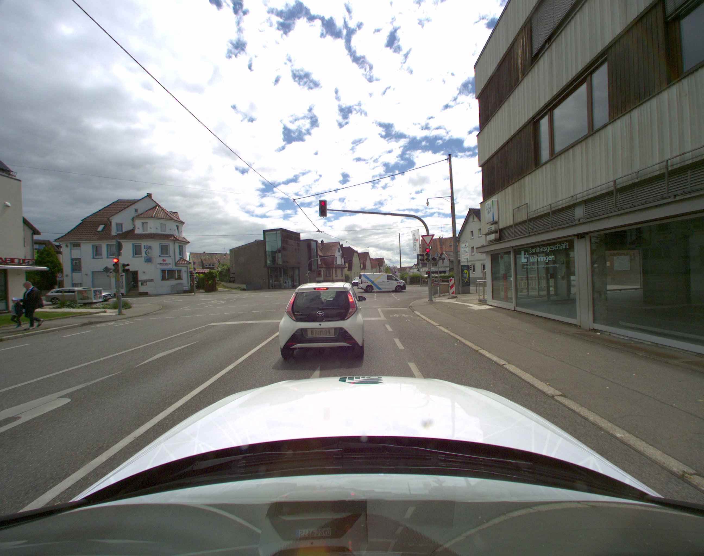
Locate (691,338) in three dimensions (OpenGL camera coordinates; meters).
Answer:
(5.78, -1.06, -4.55)

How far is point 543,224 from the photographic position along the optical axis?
25.7 ft

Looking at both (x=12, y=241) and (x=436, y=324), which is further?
(x=12, y=241)

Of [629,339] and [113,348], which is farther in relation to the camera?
[113,348]

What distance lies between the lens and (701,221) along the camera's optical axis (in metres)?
7.85

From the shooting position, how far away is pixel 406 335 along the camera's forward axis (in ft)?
23.1

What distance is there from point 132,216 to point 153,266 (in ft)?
25.2

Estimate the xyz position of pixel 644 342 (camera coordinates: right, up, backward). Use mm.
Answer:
(5589, -1265, -5117)

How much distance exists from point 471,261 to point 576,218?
42734mm

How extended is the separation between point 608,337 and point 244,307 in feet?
52.6

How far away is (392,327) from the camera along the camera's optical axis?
8.18m

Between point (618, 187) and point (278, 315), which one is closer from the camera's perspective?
point (618, 187)

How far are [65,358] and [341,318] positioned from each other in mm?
6384

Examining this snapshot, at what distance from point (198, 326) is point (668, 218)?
12615 millimetres

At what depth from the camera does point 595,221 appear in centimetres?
572

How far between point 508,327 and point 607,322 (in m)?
2.08

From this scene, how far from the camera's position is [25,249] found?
15.0 m

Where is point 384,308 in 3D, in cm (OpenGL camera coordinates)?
(138, -158, -1324)

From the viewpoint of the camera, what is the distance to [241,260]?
1923 inches

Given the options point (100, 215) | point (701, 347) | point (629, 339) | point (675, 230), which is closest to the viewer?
point (701, 347)

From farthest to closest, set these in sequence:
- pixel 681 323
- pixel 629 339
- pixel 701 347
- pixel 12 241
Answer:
pixel 12 241 → pixel 681 323 → pixel 629 339 → pixel 701 347

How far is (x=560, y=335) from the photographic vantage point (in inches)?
237

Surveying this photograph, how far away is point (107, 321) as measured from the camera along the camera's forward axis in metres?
12.5
